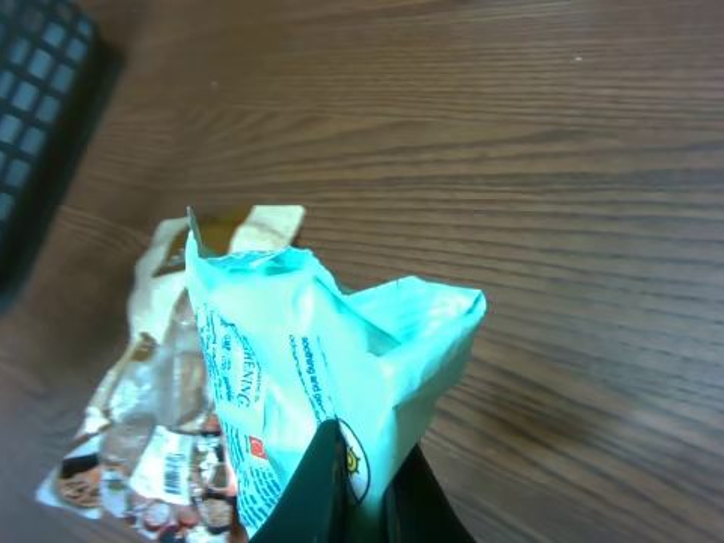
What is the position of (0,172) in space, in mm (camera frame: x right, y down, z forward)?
(-351, -96, 479)

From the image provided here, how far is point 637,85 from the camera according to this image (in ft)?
0.780

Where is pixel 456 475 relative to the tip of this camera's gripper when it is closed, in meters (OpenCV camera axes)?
(0.043, 0.062, 0.135)

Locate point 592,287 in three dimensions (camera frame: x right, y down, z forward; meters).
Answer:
(0.106, 0.007, 0.221)

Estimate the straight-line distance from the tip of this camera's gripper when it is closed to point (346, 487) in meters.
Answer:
0.015

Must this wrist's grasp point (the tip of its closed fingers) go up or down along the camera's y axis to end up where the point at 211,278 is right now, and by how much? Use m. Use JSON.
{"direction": "up", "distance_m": 0.033}

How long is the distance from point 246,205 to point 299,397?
29.6 cm

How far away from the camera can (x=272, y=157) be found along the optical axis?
0.371m

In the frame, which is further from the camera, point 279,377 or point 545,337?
point 545,337

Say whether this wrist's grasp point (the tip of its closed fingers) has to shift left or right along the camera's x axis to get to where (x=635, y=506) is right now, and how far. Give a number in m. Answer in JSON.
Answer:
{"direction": "right", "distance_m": 0.106}

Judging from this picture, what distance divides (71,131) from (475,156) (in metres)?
0.460

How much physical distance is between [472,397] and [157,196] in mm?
338

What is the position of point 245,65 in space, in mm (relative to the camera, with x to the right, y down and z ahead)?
(-102, -181, 430)

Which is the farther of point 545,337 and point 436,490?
point 545,337

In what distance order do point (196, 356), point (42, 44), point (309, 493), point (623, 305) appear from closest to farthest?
point (309, 493) < point (623, 305) < point (196, 356) < point (42, 44)

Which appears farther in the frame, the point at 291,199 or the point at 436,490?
the point at 291,199

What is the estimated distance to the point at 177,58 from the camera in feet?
1.645

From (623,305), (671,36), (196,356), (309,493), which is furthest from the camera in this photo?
(196,356)

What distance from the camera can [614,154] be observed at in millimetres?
234

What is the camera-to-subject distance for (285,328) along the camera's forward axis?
0.091m

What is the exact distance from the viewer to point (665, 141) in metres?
0.223

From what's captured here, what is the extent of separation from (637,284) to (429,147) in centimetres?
14.1

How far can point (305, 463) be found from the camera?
75 millimetres

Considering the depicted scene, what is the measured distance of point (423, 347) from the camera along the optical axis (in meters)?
0.077

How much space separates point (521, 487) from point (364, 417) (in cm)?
16.7

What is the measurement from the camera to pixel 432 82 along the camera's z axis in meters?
0.310

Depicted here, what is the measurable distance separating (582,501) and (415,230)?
0.157m
